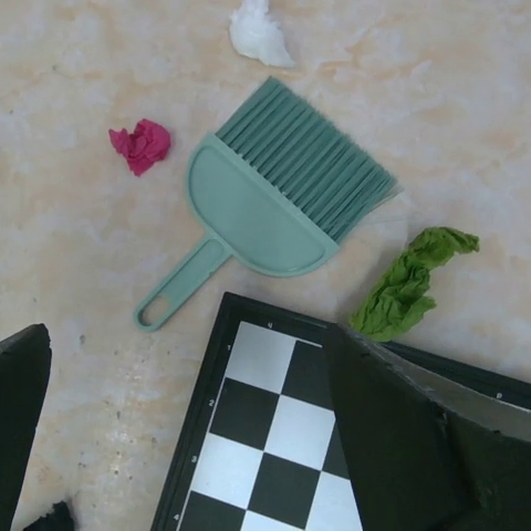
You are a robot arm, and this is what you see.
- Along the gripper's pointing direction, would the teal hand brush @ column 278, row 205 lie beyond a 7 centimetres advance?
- Yes.
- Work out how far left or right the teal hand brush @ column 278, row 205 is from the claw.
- Right 0.058 metres.
